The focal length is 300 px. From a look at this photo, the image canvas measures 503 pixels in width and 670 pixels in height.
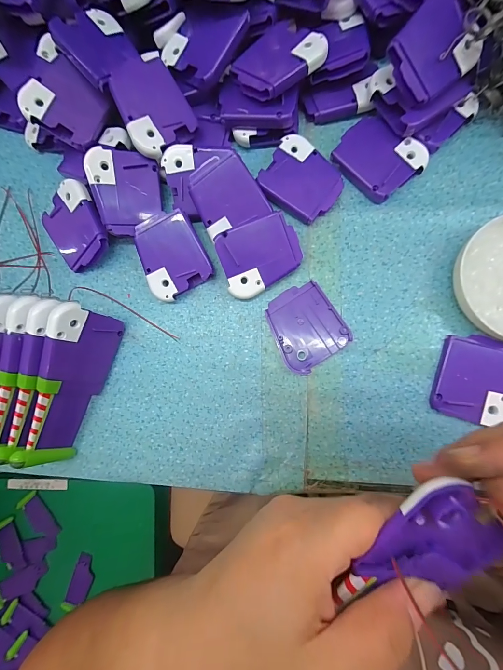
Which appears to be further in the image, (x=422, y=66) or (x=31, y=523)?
(x=31, y=523)

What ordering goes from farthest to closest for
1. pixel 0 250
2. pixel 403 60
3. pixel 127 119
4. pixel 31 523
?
pixel 31 523 → pixel 0 250 → pixel 127 119 → pixel 403 60

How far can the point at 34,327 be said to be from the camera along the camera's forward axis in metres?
0.21

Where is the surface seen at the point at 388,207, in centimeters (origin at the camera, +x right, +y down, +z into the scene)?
(10.9, -10.1, 23.7)

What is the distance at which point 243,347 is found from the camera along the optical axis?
0.783 feet

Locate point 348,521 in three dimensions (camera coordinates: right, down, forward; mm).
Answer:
(40, 77, 124)

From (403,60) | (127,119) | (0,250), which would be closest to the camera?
(403,60)

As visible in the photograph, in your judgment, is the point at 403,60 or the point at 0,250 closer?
the point at 403,60

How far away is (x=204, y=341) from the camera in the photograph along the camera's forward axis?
242mm

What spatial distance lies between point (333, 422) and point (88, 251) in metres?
0.23

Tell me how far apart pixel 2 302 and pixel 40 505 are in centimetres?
52.8

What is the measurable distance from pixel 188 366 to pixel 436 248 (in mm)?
214

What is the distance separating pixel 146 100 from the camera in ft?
0.73

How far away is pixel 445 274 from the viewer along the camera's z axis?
22.8 cm

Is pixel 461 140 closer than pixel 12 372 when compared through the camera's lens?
No

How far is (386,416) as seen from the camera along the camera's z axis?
0.22 metres

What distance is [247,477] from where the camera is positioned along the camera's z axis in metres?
0.23

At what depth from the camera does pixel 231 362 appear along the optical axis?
0.784 ft

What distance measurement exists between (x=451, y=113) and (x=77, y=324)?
31.9 centimetres

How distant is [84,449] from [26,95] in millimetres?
274

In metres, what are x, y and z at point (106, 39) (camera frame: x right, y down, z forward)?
(-0.114, -0.231, 0.235)

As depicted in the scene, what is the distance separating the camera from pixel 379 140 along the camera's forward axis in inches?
9.05

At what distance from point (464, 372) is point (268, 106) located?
24.3 centimetres
